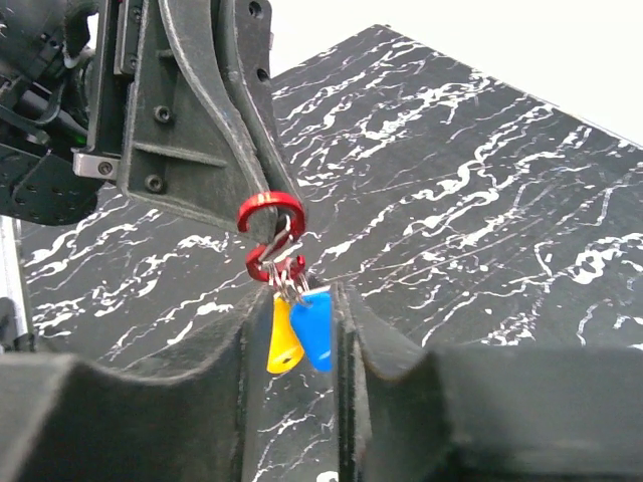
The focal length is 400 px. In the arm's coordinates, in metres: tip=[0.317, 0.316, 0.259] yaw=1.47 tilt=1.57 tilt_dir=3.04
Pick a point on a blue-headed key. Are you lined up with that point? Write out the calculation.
Blue-headed key: at (312, 326)
Going straight down, the gripper lands at: (310, 313)
Gap right in the image ≈ -0.001 m
Gap up in the image ≈ -0.003 m
Image right, in the arm's axes = (cos(yaw), sin(yaw)) = (cos(1.47), sin(1.47)) = (0.101, 0.995)
Image up, in the arm's axes = (-sin(yaw), cos(yaw)) = (-0.995, 0.101)
Move = gap right × image right + gap up × image up = -0.001 × (0.101, 0.995) + (-0.003) × (-0.995, 0.101) = (0.003, -0.001) m
New position = tip + move = (0.317, 0.316) + (0.003, -0.001) = (0.320, 0.315) m
Distance to move = √(0.003² + (-0.001)²) = 0.003 m
Lined up (within 0.02 m)? 0.003 < 0.02, so yes
